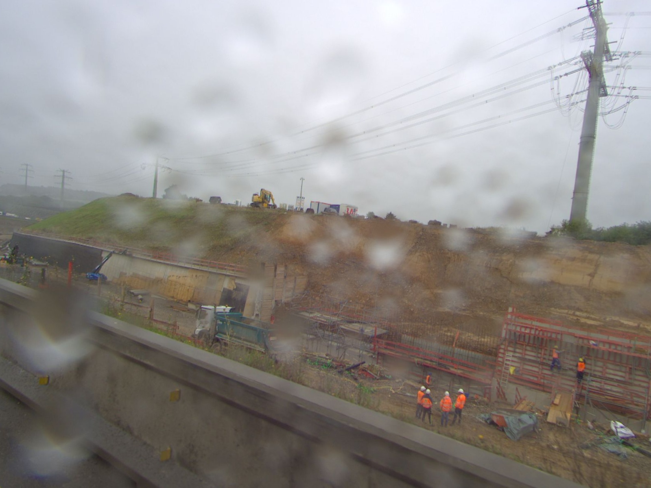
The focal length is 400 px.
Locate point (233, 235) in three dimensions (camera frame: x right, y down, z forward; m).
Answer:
(-15.13, -1.37, 66.79)

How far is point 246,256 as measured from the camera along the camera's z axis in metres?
58.6

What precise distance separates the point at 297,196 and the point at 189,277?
26.8 m

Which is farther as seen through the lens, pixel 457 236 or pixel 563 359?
pixel 457 236

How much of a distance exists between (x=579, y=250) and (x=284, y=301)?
40222 mm

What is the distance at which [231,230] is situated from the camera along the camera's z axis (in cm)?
6907

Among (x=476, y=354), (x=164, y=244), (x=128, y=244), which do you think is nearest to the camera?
(x=476, y=354)

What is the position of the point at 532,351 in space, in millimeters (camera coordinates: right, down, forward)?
(15816, 7912, 29785)

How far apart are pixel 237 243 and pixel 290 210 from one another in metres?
15.1

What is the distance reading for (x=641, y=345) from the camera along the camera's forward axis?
25.4 m

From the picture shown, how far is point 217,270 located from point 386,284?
22.7 metres

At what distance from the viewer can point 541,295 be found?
4857 cm

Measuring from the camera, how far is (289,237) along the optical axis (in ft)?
202

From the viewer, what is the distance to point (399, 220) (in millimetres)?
67764

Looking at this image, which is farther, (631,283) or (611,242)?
(611,242)

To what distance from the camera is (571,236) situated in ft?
183

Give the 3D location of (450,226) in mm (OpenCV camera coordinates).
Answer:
(20831, -2857, 66269)

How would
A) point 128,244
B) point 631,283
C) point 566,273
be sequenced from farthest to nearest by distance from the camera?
point 128,244, point 566,273, point 631,283

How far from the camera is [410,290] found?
53155mm

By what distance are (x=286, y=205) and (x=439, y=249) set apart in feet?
110

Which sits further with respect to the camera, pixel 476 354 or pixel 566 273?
pixel 566 273

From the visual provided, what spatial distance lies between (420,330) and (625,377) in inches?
743

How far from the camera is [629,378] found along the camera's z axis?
85.6ft
